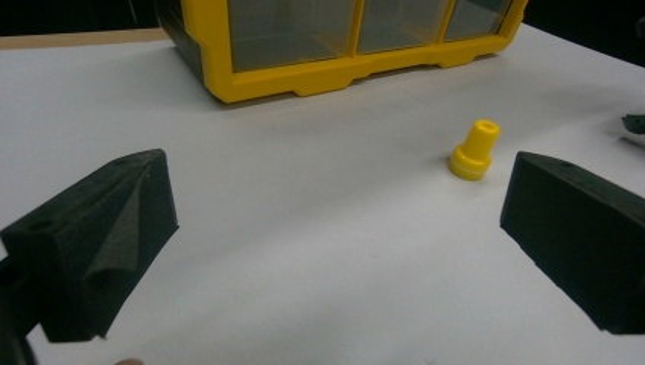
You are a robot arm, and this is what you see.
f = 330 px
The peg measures 22 millimeters across.
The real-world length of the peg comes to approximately 44 millimeters.
